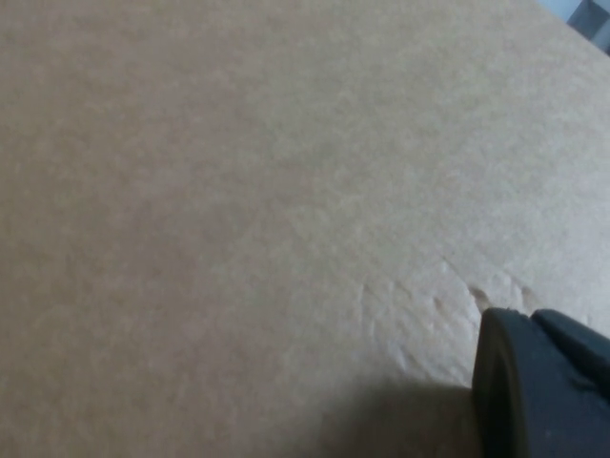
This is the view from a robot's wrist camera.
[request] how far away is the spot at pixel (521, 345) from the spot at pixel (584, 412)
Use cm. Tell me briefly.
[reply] Around 2.1 centimetres.
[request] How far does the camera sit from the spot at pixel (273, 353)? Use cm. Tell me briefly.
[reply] Around 11.6 centimetres.
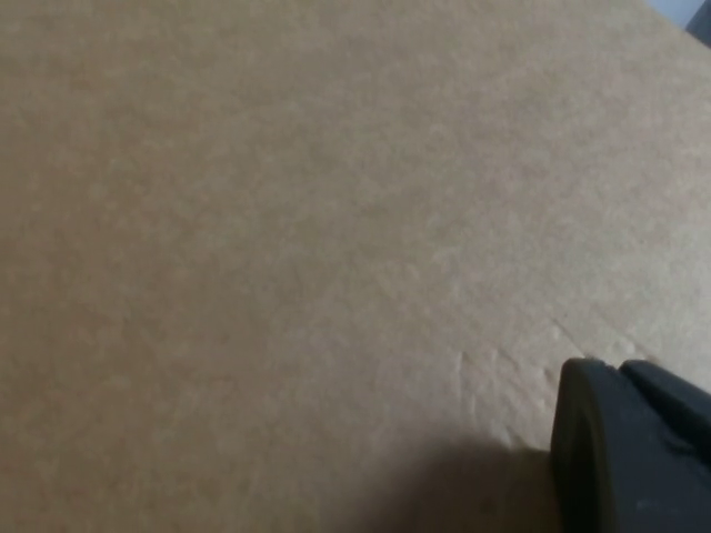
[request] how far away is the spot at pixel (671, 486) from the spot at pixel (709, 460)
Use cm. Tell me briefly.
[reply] Around 1.1 centimetres.
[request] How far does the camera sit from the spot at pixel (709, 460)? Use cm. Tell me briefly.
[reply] Around 8.3 centimetres.
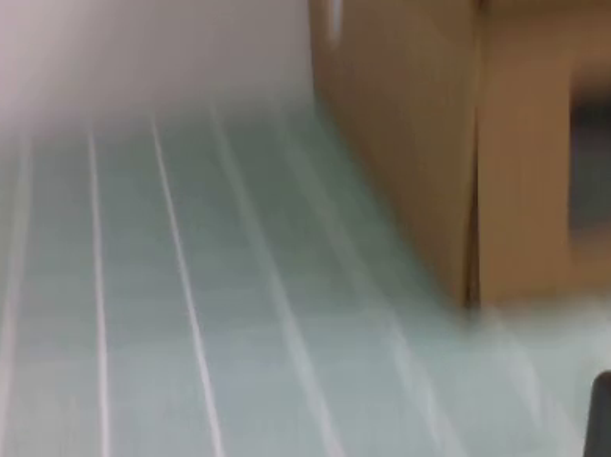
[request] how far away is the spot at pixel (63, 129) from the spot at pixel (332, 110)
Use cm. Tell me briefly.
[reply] Around 21.5 centimetres.
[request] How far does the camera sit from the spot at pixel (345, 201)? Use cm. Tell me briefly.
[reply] Around 61.4 centimetres.
